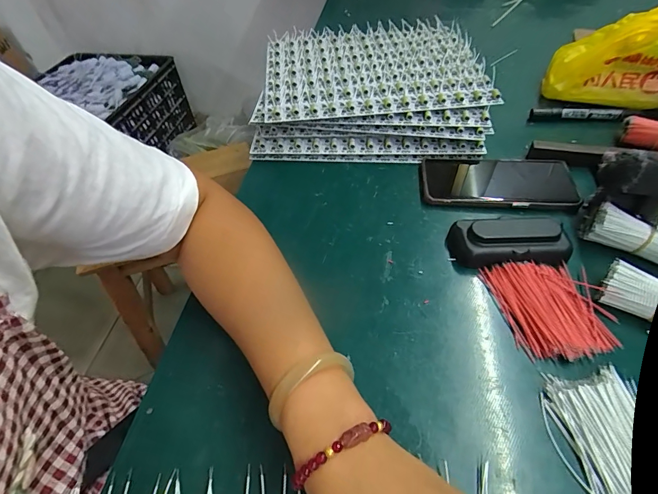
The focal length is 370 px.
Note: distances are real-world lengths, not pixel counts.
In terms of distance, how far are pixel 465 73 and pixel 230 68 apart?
121.2cm

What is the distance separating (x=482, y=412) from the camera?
275mm

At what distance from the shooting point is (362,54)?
55.2cm

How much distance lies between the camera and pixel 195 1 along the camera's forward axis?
52.20 inches

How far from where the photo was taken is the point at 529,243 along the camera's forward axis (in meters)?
0.35

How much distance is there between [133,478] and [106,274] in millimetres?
539

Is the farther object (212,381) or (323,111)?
(323,111)

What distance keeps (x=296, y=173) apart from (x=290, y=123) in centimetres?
6.5

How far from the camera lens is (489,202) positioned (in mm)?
407

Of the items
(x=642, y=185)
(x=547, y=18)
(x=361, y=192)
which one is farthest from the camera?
(x=547, y=18)

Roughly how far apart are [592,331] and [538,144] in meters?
0.24

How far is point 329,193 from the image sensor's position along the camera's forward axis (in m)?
0.43

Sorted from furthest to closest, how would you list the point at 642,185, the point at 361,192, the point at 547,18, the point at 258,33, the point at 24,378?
the point at 258,33
the point at 547,18
the point at 361,192
the point at 642,185
the point at 24,378

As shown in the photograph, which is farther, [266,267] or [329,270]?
[329,270]

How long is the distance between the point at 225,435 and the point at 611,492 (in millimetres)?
259

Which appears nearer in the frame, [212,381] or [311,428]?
[311,428]

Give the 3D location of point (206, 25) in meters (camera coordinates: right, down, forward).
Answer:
(-0.448, -0.811, 1.372)

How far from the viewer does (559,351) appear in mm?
293

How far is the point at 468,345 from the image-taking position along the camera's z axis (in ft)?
1.01

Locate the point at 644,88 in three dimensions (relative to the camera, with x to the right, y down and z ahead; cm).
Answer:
(40.6, -20.4, 48.2)

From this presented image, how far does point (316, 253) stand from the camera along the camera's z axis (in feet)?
1.24

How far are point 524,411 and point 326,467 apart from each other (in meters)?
0.16

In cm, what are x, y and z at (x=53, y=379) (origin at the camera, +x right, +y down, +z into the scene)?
(-17.5, 8.4, 23.7)
